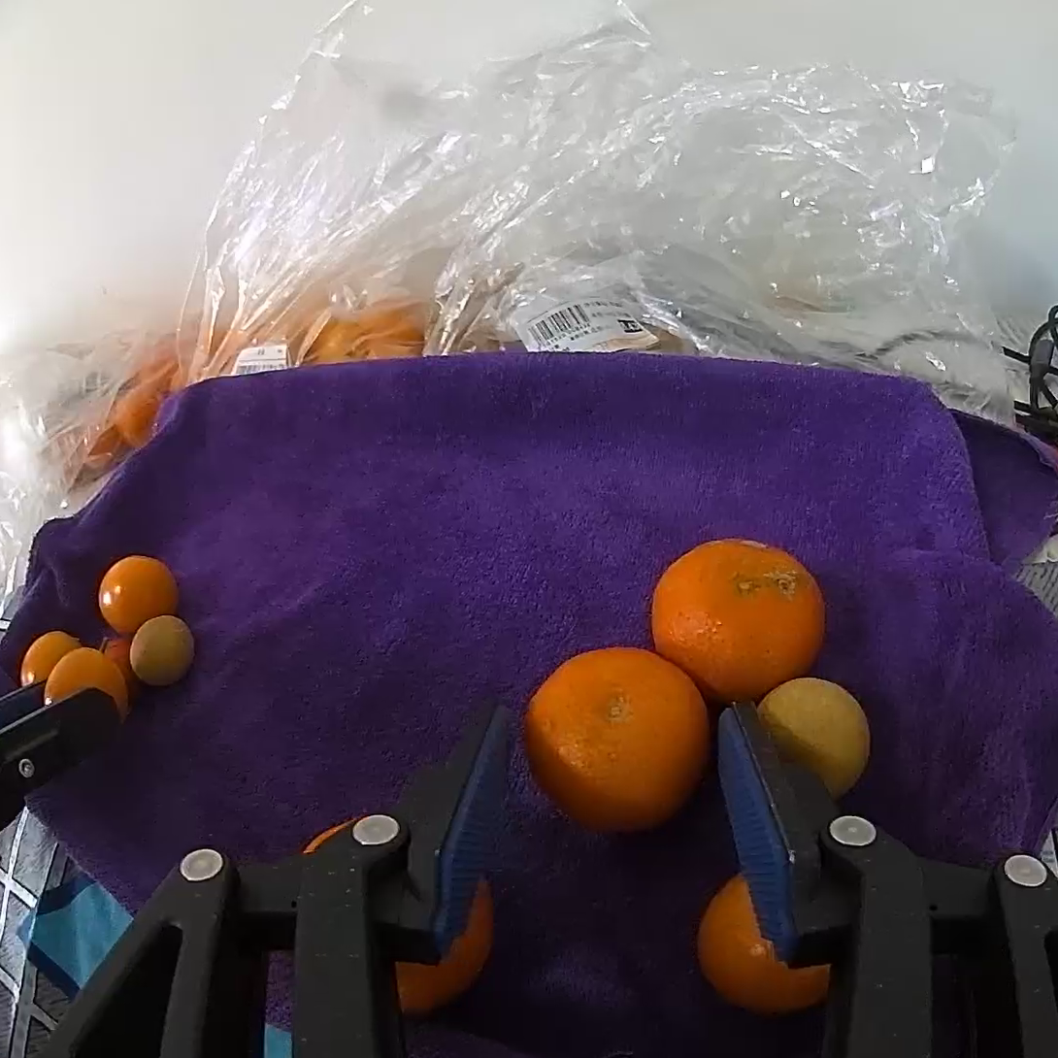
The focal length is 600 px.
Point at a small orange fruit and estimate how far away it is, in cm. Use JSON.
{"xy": [614, 725], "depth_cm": 10.9}
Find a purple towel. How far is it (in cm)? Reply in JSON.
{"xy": [388, 545], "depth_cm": 19.2}
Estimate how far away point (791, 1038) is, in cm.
8.8
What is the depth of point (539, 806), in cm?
13.0
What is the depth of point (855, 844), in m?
0.071
